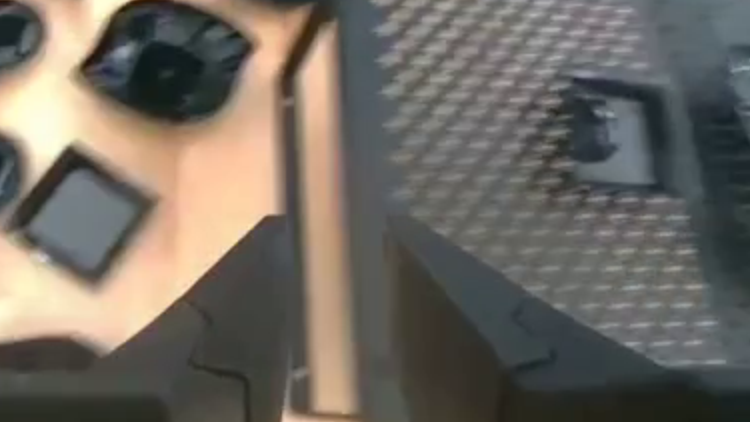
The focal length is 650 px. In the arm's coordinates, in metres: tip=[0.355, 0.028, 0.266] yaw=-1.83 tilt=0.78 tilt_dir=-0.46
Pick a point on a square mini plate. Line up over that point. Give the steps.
Square mini plate: pixel (83, 209)
Going straight down, the gripper lands at: (206, 358)
Gap right in the image ≈ -0.075 m
Gap up in the image ≈ 0.079 m
Image right, in the arm's axes = (cos(yaw), sin(yaw)) = (cos(-1.83), sin(-1.83)) = (-0.256, -0.967)
Image up, in the arm's axes = (-sin(yaw), cos(yaw)) = (0.967, -0.256)
Move = gap right × image right + gap up × image up = -0.075 × (-0.256, -0.967) + 0.079 × (0.967, -0.256) = (0.096, 0.052) m
New position = tip + move = (0.355, 0.028) + (0.096, 0.052) = (0.451, 0.080) m
Length of the move = √(0.096² + 0.052²) = 0.109 m
Already lined up (within 0.02 m)? 0.109 ≥ 0.02, so no
